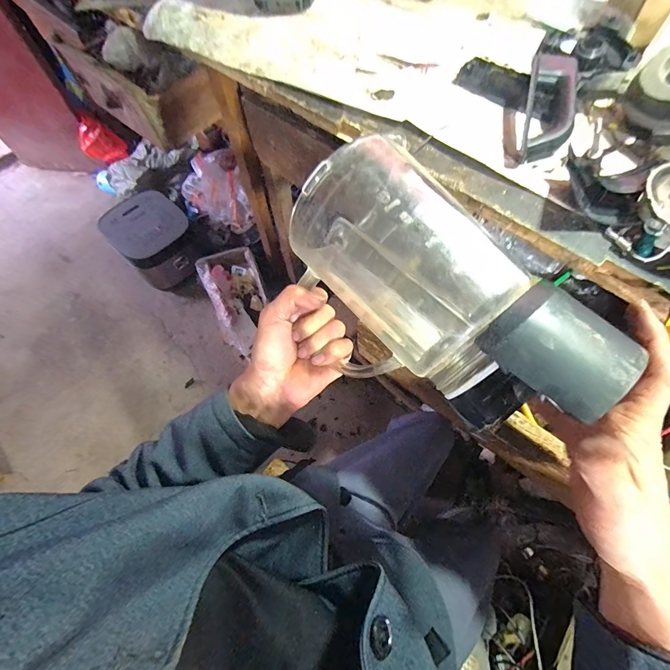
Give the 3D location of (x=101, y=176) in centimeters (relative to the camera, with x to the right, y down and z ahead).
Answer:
(-100.6, -68.1, 143.8)

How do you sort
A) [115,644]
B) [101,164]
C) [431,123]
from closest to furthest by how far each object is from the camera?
[115,644], [431,123], [101,164]

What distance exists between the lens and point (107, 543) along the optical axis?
0.192 metres

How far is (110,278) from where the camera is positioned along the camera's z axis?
1.329 metres

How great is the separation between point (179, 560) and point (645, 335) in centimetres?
35.1

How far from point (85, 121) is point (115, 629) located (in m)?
1.814

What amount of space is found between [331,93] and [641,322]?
18.62 inches

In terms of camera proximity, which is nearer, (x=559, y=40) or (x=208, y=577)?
(x=208, y=577)

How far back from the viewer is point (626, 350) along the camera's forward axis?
0.200m

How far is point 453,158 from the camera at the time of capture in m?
0.420

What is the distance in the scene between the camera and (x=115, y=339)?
4.065ft

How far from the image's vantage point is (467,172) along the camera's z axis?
411mm

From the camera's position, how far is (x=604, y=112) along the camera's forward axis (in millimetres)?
447

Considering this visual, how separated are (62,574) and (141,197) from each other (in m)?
1.321

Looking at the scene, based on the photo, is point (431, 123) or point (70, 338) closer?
point (431, 123)

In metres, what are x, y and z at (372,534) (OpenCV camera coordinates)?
(0.054, 0.290, 0.486)

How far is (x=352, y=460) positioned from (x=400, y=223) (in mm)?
467

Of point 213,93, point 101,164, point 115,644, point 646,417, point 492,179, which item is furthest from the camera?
point 101,164

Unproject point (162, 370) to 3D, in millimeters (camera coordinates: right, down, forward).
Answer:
(-594, 123, 1151)

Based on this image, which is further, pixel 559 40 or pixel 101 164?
pixel 101 164

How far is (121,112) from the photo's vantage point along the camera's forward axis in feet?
2.421

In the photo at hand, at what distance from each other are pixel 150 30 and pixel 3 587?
31.12 inches

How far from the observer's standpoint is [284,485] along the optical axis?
0.980 ft
